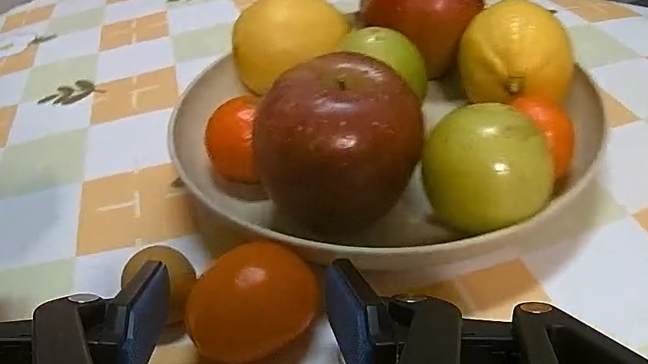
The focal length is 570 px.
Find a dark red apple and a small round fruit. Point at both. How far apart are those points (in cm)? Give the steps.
Dark red apple: at (338, 132), depth: about 18.2 cm
Small round fruit: at (253, 303), depth: about 16.2 cm
Gap in the image plane: about 5.7 cm
Depth gap = 18.2 - 16.2 = 2.0 cm
Distance = sqrt(gap in the image plane^2 + depth gap^2) = sqrt(5.7^2 + 2.0^2) = 6.0 cm
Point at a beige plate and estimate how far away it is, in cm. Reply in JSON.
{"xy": [410, 223], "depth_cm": 21.0}
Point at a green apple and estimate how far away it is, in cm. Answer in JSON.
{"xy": [487, 164], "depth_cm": 16.9}
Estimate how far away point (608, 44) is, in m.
0.30
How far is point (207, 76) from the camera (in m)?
0.29
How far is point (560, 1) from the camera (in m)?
0.37
